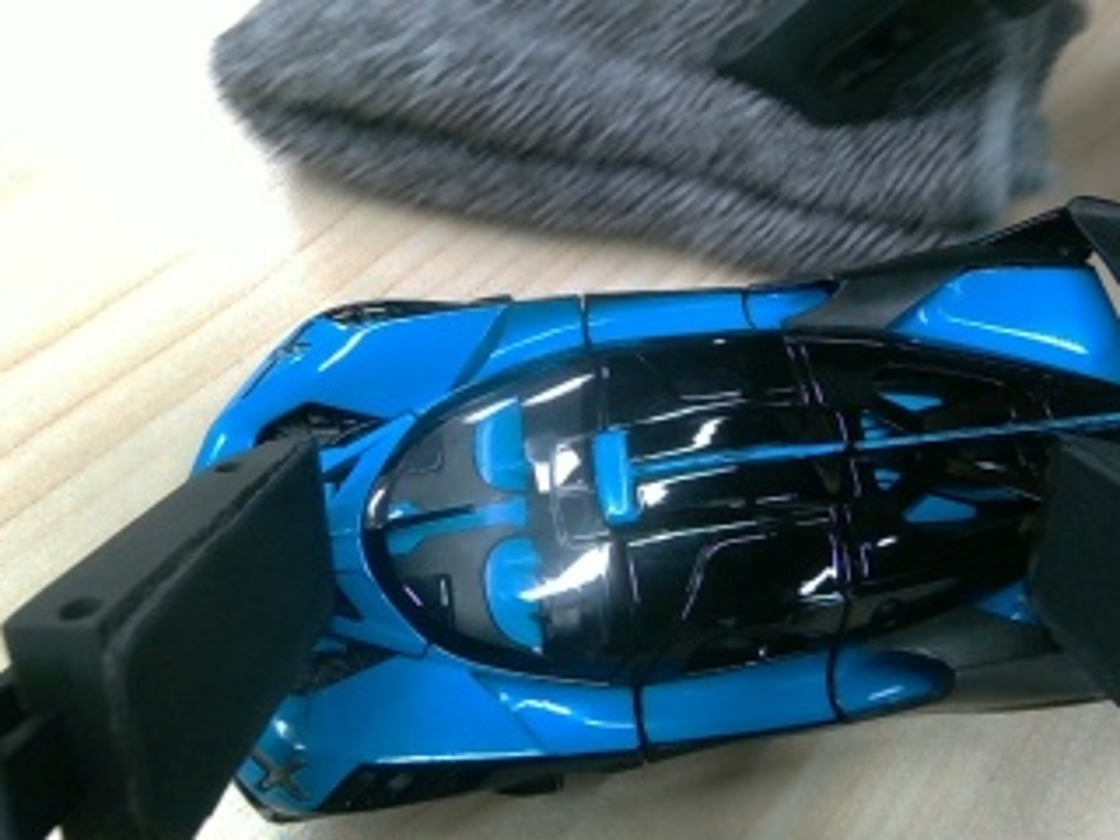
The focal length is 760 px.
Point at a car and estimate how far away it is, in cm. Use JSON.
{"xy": [684, 495], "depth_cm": 9.2}
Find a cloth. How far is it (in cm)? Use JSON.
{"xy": [547, 113], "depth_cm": 13.8}
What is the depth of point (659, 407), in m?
0.098
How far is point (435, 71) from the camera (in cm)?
13.7
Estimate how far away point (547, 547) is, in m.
0.096
